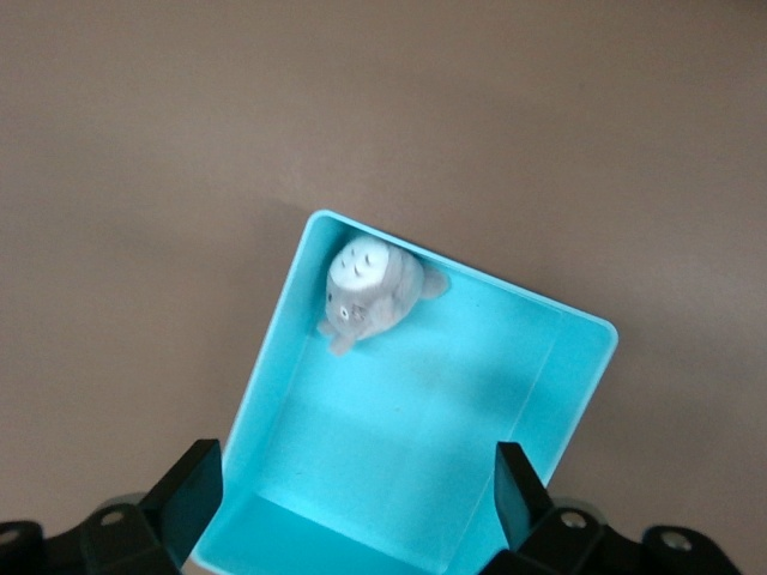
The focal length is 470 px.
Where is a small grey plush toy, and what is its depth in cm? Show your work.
Position in the image: (376, 280)
Endpoints: (344, 247), (395, 324)
Apparent size = √((395 − 344)² + (324 − 247)²) = 92 px
Actual size ≈ 7.6 cm
Depth = focal length × actual size ÷ apparent size = 470 × 7.6 ÷ 92 = 38.8 cm
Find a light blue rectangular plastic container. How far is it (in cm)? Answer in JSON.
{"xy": [361, 452], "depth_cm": 47.2}
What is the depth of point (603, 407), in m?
0.440
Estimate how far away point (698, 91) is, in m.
0.398
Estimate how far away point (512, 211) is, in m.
0.428
